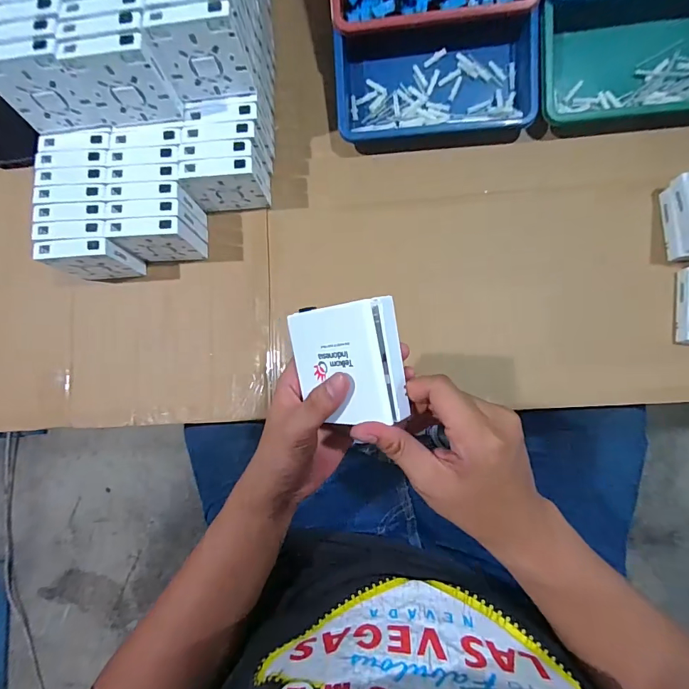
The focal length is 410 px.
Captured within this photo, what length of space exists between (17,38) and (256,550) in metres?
0.536

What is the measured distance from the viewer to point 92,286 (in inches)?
21.47

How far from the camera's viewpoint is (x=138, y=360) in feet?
1.766

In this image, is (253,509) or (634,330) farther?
(634,330)

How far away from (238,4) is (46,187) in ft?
0.969

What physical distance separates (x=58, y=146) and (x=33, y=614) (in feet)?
4.546

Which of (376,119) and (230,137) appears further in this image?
(376,119)

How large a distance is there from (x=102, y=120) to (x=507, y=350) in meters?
0.543

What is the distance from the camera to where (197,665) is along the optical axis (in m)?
0.324

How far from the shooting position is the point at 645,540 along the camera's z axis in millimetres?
1181

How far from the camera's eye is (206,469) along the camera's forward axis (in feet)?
1.764

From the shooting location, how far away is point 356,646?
29.1cm

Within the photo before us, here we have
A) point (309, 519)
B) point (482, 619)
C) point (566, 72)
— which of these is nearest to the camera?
point (482, 619)

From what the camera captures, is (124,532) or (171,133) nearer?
(171,133)

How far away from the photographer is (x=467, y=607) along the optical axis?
32.4 centimetres

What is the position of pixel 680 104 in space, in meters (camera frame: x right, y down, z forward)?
(0.397, -0.284, 0.483)

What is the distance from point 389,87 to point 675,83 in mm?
341

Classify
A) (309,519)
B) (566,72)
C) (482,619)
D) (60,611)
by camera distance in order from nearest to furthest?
(482,619) < (309,519) < (566,72) < (60,611)

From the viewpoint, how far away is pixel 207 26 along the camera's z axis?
15.53 inches

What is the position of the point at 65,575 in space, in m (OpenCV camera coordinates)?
(-0.802, 0.665, 1.174)

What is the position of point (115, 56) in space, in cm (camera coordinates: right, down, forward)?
(-22.3, -28.0, 39.7)

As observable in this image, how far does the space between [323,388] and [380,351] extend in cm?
4.9

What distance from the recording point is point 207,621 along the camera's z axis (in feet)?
1.069
